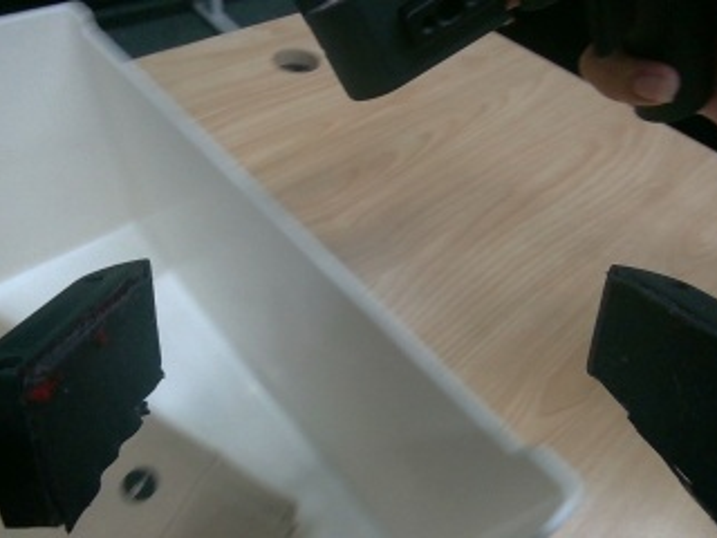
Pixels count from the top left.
Between the surface at (406, 449) and the surface at (673, 167), the one more in the foreground is the surface at (406, 449).
When the surface at (88, 36) and the surface at (518, 404) are compared by distance to the camera, the closer is the surface at (88, 36).
The z-distance from the camera to the surface at (88, 153) is 275 mm.
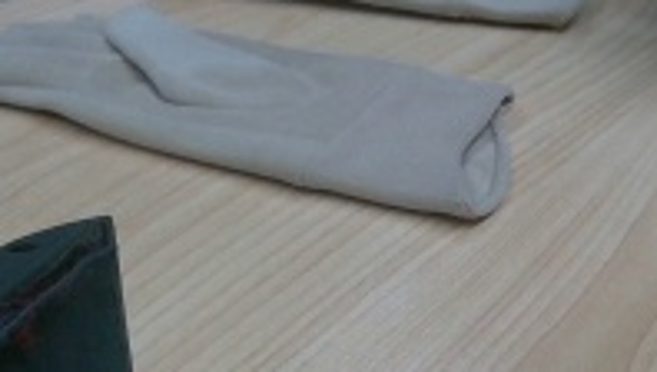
Between the surface at (326, 217) and the surface at (449, 367), the one more in the foreground is the surface at (449, 367).
When the surface at (343, 283) and the surface at (184, 28) are compared by distance to the camera, the closer is the surface at (343, 283).
The z-distance from the camera to the surface at (612, 320) is 177 mm.
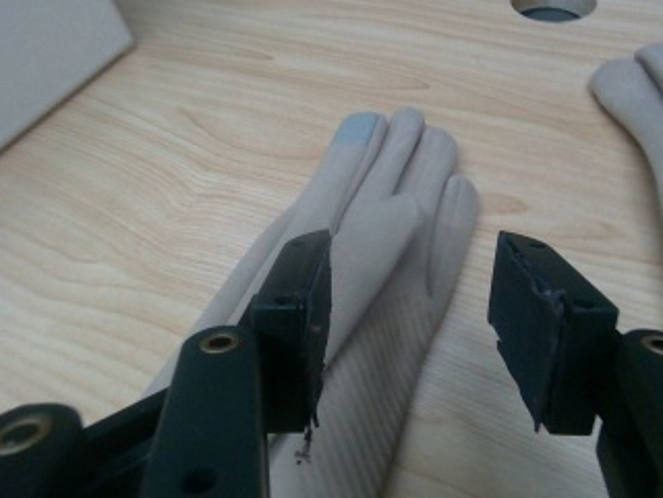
Between the surface at (516, 135) and the surface at (481, 335), the one more in the foreground is the surface at (481, 335).
When the surface at (475, 25) and the surface at (380, 378) are compared by distance to the camera, the closer is the surface at (380, 378).
The z-distance from the camera to the surface at (396, 131) is 193 mm.
